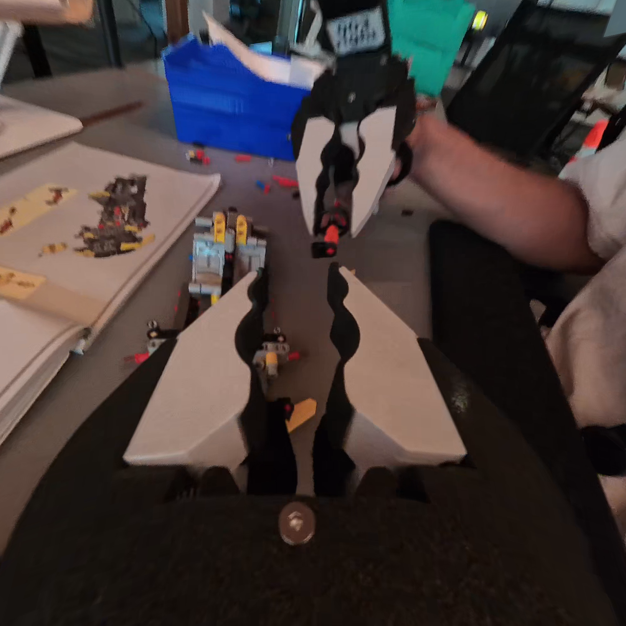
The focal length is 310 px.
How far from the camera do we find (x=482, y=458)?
2.56 inches

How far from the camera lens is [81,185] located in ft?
1.042

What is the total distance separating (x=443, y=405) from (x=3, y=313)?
25.0 cm

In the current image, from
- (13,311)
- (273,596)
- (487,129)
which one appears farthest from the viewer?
(487,129)

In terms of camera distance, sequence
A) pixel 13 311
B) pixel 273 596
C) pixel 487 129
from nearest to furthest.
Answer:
pixel 273 596
pixel 13 311
pixel 487 129

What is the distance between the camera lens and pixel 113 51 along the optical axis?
2.014ft

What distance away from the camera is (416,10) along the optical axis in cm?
99.8

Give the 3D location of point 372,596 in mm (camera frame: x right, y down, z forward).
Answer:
(8, 39, 43)

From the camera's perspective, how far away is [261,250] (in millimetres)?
251

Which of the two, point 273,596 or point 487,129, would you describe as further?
point 487,129

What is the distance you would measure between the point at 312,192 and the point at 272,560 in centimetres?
21.2

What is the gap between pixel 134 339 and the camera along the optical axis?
21.4cm

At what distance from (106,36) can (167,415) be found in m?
0.868

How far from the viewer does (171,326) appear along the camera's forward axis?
0.228m

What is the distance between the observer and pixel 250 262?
253 millimetres

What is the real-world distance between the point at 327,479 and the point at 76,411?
150mm

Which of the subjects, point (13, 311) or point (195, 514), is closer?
point (195, 514)

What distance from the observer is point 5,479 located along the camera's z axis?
14.8cm

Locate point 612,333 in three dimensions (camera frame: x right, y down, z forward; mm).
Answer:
(259, 18, 278)

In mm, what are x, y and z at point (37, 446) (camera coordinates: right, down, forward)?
(-145, 71, 159)

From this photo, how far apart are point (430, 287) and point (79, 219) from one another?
353mm

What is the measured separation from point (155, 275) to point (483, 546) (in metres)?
0.272
